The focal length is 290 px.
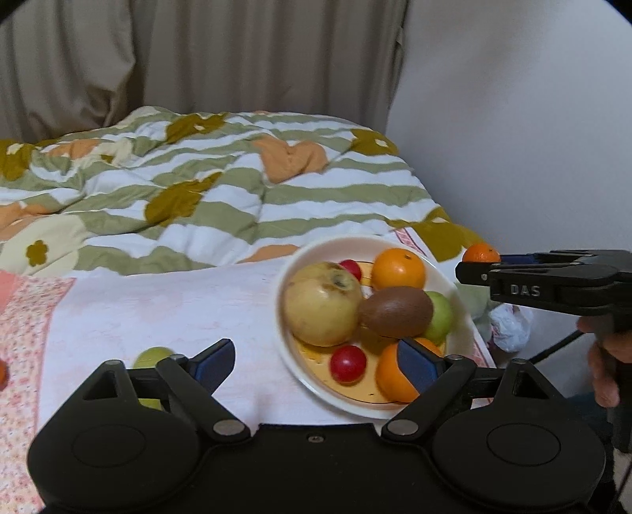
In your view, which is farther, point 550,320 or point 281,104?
point 281,104

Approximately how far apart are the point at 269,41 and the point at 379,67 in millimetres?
488

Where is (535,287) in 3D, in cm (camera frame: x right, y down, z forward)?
(12.5, 0.7, 13.4)

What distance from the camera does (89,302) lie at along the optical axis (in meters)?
0.253

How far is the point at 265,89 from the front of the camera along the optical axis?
1085 mm

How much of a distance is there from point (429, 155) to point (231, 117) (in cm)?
75.5

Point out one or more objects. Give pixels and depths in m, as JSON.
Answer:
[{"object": "cloth", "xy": [157, 308], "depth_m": 0.266}, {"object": "pear", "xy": [322, 305], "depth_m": 0.227}, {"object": "bowl", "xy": [312, 252], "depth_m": 0.303}]

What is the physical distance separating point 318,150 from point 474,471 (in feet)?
2.904

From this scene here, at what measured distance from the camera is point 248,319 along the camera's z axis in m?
0.276

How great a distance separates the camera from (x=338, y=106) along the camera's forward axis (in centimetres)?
125.9

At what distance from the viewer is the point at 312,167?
804 millimetres

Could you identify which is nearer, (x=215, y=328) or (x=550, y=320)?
(x=215, y=328)

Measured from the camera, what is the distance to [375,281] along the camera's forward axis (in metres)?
0.294

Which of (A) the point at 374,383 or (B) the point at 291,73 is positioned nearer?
(A) the point at 374,383

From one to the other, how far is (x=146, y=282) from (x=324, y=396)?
0.236 meters

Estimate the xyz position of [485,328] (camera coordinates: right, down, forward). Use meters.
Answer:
(0.400, 0.124, 0.611)

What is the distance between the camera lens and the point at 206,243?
52.8 centimetres

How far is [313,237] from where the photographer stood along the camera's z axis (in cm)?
59.6
